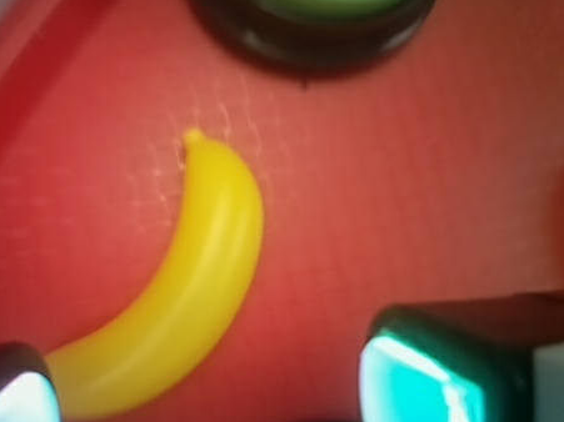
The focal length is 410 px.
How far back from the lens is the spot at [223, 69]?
approx. 12.7 centimetres
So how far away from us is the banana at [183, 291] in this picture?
approx. 10.2 centimetres
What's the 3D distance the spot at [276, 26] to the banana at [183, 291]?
approx. 7.7 centimetres
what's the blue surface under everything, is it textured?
The surface is red, not blue, and it has a faint grid texture.
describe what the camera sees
A yellow banana lies on a red textured surface, with a dark round object with green inside at the top and gripper fingers at the bottom corners.
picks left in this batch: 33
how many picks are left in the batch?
There are 33 picks left.
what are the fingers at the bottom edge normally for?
gripping and picking up objects
